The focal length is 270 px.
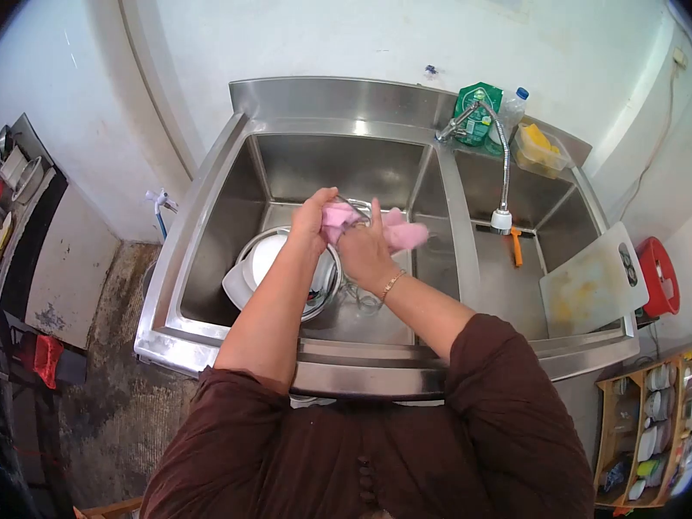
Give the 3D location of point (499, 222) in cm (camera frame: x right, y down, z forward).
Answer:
(33.0, -7.8, 50.1)

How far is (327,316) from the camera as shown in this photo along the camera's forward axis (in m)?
0.740

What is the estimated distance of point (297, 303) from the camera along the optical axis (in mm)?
359

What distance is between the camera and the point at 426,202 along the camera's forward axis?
83.6 cm

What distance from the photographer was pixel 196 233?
47.4cm

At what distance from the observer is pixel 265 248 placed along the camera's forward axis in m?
0.608

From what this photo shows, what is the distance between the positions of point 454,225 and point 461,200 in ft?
0.238

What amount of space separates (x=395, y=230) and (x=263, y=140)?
0.599 m

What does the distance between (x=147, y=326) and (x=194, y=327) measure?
0.094 meters

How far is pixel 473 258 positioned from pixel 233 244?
0.588m

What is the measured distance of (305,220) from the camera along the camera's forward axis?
1.292 ft

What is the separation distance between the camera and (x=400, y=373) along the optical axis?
69.3 cm

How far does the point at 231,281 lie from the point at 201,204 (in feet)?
0.637

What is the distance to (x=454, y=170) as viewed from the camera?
0.575 m

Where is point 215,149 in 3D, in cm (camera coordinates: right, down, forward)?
(-32.9, -27.6, 57.4)

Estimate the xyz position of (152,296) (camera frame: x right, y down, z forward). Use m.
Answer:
(-0.355, 0.069, 0.392)

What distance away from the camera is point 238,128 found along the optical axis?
623mm
